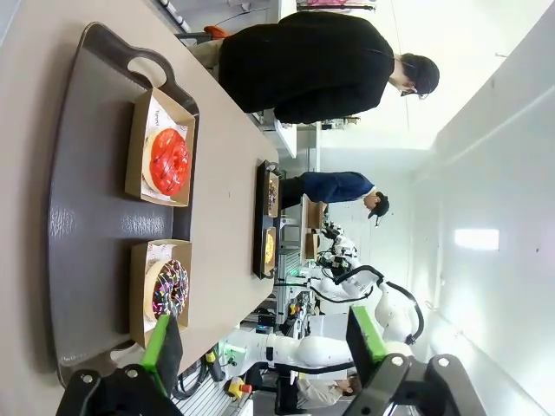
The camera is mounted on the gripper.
* **d(the point at (485, 26), the point at (504, 164)) (meters):** 2.13
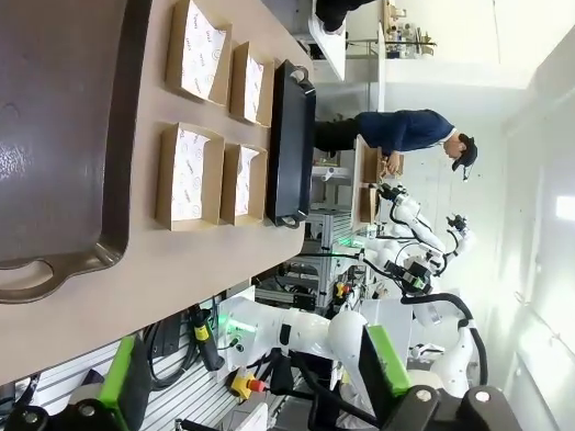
* **d(the point at (191, 176), the point at (571, 91)) (meters):** 3.41
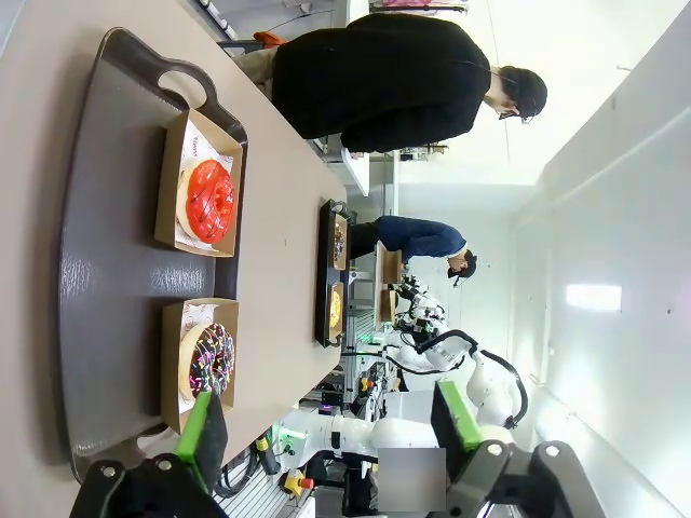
* **d(the point at (563, 103), the point at (125, 188)) (meters):** 4.66
